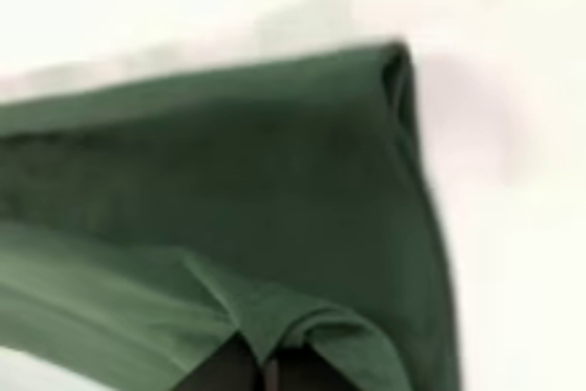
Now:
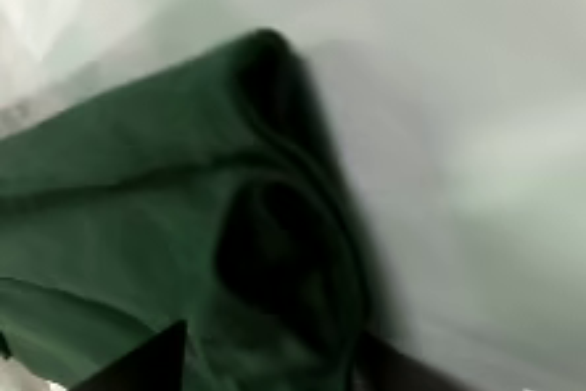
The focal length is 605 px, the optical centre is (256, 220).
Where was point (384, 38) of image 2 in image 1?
[483, 63]
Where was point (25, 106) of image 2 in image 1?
[71, 77]
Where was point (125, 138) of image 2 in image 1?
[203, 117]
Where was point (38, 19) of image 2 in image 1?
[117, 0]
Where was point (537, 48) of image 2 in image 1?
out of view
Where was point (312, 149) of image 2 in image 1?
[394, 142]
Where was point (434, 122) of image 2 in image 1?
[511, 131]
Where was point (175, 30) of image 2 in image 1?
[278, 31]
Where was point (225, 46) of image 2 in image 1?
[331, 50]
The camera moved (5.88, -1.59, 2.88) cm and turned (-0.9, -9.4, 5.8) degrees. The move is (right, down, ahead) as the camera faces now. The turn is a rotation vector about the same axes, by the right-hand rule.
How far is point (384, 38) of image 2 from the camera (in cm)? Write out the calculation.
In image 1: (483, 63)
Lens distortion: small
With the camera's turn undone = (483, 63) rotated by (0.9, 9.4, -5.8) degrees = (586, 11)
Disparity in x = 586 - 384 = 202 px
Pixels from centre = 586 - 256 = 330 px
Depth = (focal length · move right - pixels from centre · move ahead) / disparity = (605 · 5.88 - 330 · 2.88) / 202 = (3557.4 - 950.4) / 202 = 2607 / 202 = 12.9 cm
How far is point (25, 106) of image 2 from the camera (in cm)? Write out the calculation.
In image 1: (71, 77)
Lens distortion: small
With the camera's turn undone = (71, 77) rotated by (0.9, 9.4, -5.8) degrees = (161, 86)
Disparity in x = 161 - 25 = 136 px
Pixels from centre = 161 - 256 = -95 px
Depth = (focal length · move right - pixels from centre · move ahead) / disparity = (605 · 5.88 - (-95) · 2.88) / 136 = (3557.4 - (-273.6)) / 136 = 3831 / 136 = 28.2 cm
